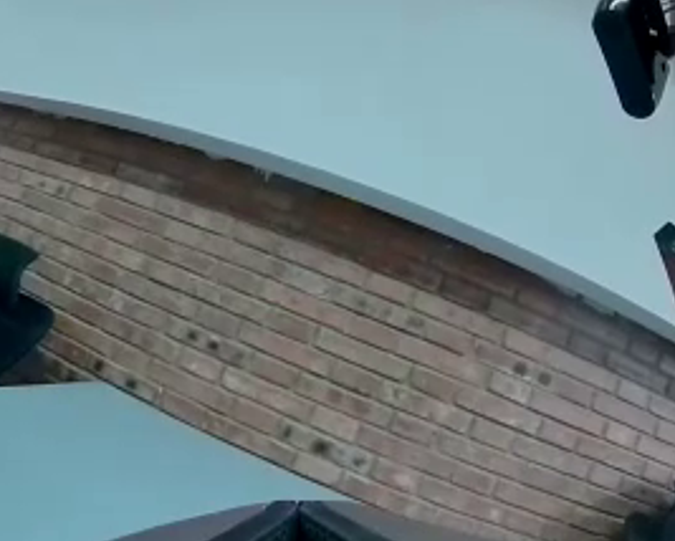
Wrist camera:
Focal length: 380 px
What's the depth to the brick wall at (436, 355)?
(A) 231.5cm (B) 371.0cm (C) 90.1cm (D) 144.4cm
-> C
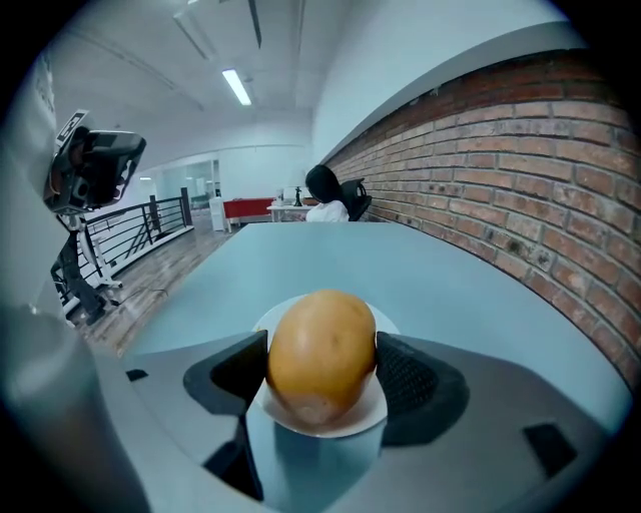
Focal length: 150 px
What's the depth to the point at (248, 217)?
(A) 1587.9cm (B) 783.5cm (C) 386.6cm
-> C
